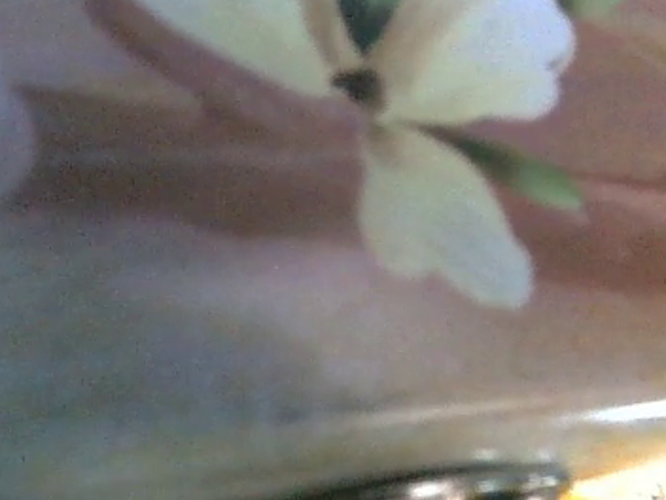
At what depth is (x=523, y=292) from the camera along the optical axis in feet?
0.112

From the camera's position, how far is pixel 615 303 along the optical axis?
1.38 inches

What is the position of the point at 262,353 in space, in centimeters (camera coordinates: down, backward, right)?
(0.4, -3.1, -0.3)

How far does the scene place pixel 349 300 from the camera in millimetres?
33

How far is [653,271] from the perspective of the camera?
0.118ft

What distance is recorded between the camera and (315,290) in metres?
0.032

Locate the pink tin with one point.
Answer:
(373,182)

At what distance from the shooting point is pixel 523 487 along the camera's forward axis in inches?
2.16

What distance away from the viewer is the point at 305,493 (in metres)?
0.049

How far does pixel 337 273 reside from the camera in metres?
0.033
